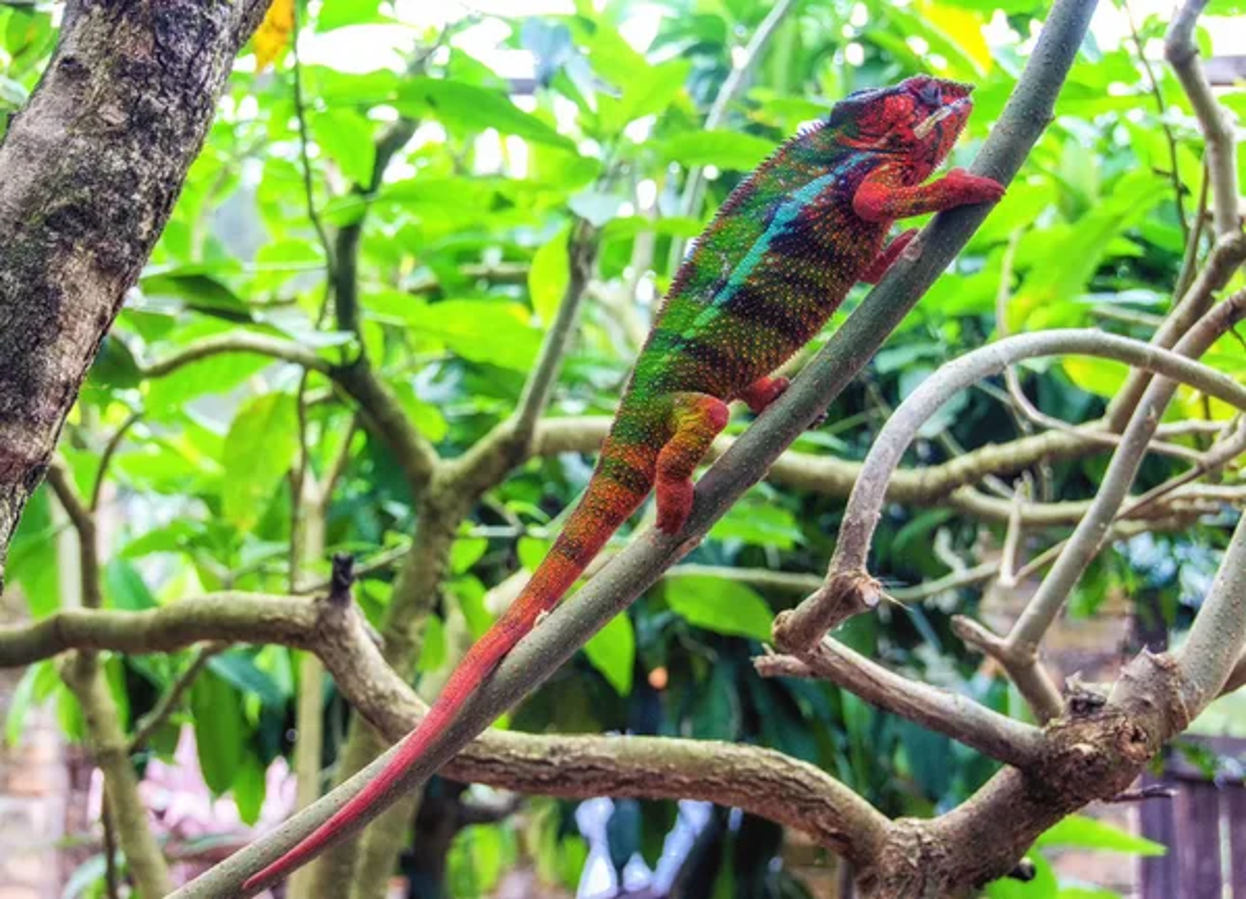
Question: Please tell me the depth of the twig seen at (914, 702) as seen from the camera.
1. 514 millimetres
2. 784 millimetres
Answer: 2. 784 millimetres

